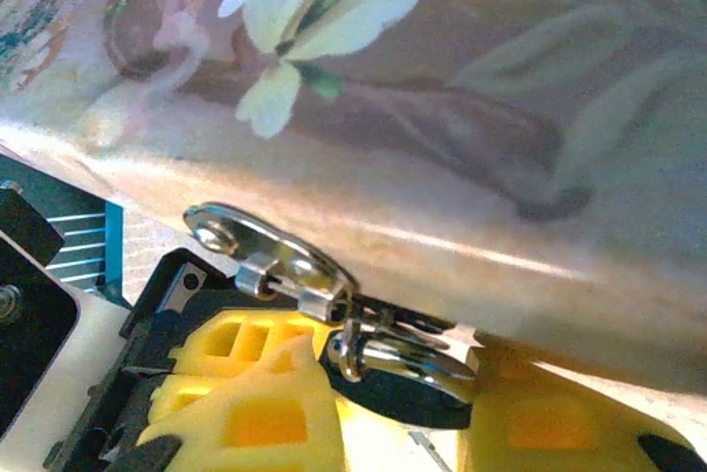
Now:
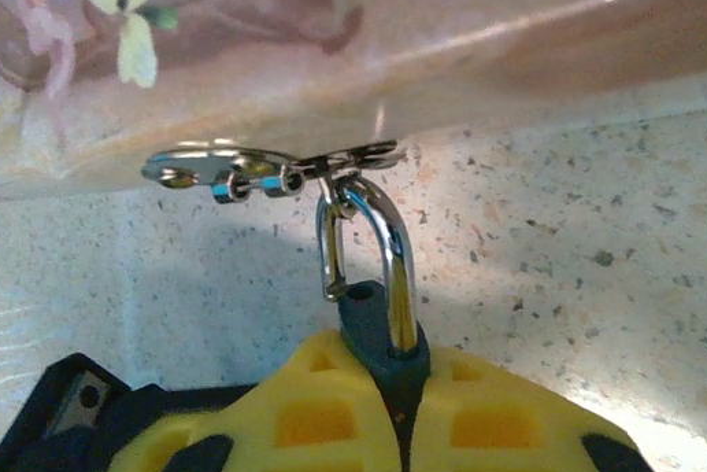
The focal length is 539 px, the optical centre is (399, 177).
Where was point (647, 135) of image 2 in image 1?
out of view
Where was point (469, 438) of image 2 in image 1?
on the gripper
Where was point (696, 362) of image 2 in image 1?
out of view
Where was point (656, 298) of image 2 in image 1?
out of view
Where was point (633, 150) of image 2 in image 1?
out of view
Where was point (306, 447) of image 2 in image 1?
on the gripper
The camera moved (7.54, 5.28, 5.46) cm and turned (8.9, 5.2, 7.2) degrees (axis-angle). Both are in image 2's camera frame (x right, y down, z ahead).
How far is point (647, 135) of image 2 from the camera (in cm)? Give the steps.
Match in image 1: out of view, so can't triangulate
Estimated depth ≈ 10.5 cm
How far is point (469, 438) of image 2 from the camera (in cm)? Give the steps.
Match in image 1: it moves with the camera, so can't triangulate
Estimated depth ≈ 7.2 cm
